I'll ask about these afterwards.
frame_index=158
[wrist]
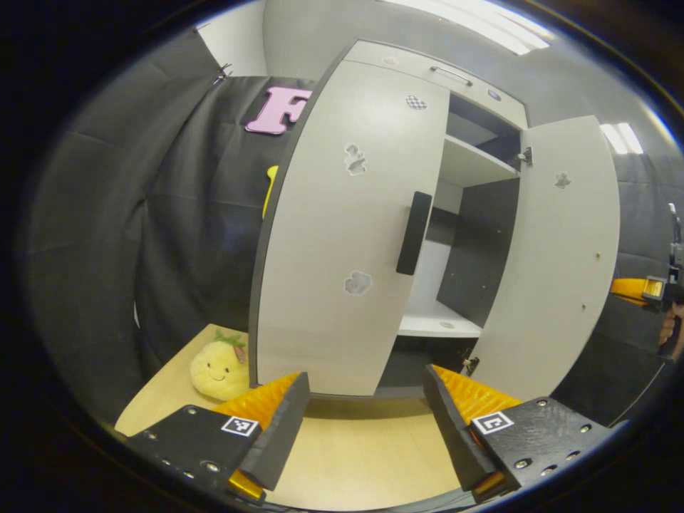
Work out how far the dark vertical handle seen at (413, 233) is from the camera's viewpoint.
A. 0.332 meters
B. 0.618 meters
A.
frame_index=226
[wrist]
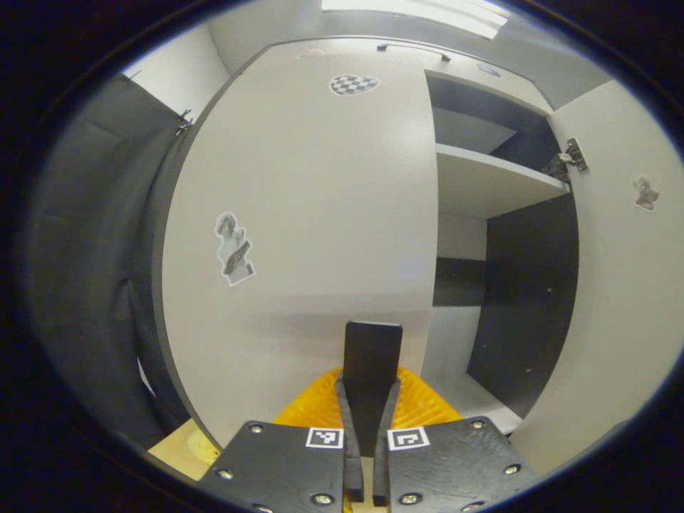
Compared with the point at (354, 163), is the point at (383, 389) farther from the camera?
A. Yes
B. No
B.
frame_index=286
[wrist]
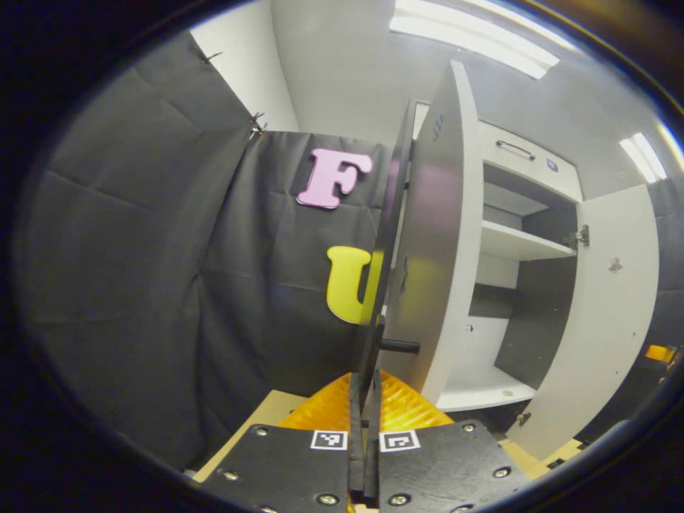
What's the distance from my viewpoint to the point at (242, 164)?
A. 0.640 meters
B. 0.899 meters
A.
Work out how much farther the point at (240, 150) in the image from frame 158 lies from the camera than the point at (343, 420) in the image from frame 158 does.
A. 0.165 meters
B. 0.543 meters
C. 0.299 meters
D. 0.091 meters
C.
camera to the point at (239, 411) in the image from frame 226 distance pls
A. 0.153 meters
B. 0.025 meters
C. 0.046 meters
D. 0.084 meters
A.
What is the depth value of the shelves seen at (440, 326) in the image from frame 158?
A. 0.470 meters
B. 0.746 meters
A.
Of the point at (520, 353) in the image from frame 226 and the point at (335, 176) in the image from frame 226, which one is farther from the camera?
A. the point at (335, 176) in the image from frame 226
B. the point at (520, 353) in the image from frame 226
B.
